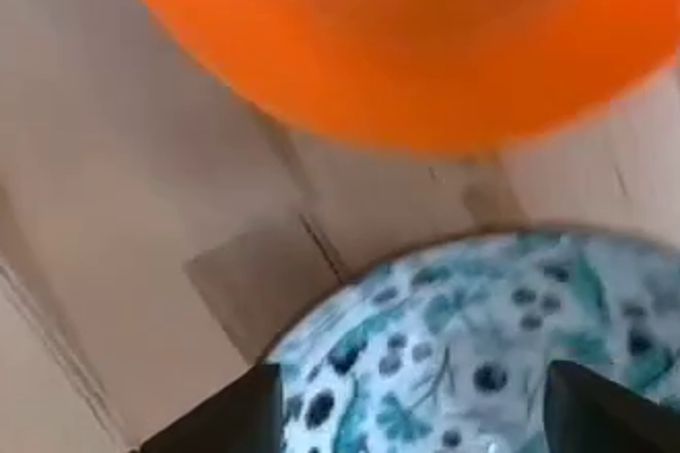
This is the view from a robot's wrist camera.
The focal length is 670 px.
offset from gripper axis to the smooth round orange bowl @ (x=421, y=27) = right: 5 mm, up: 55 mm
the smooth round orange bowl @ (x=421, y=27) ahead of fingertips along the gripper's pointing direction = 70 mm
